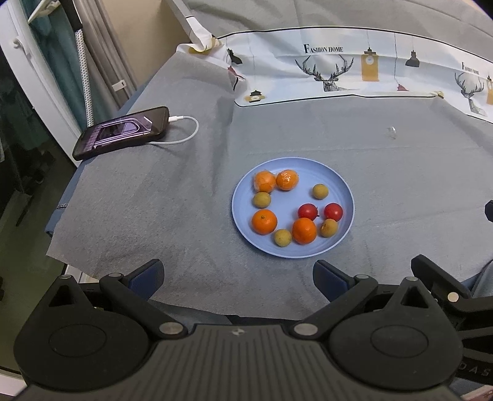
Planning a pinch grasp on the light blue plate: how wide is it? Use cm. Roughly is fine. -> 20 cm
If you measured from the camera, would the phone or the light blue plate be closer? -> the phone
